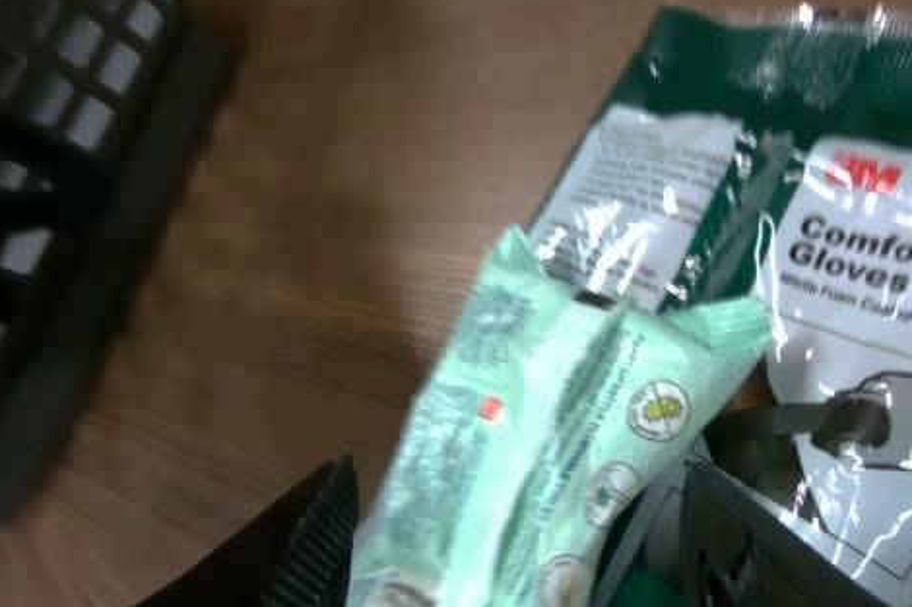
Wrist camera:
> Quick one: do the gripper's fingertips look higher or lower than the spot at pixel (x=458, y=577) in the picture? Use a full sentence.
In the picture, the gripper's fingertips appear higher than the spot at pixel (x=458, y=577).
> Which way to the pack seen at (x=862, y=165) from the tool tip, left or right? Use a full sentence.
To reach the pack seen at (x=862, y=165), the hand has to go right.
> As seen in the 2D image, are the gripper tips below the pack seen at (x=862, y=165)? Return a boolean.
True.
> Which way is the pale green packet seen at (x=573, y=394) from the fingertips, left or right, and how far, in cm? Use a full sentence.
I need to move sideways to line up with the pale green packet seen at (x=573, y=394), and the move is 1.2 centimetres right.
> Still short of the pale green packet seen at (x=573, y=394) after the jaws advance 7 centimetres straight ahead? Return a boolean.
false
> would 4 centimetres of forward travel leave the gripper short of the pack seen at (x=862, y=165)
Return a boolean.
true
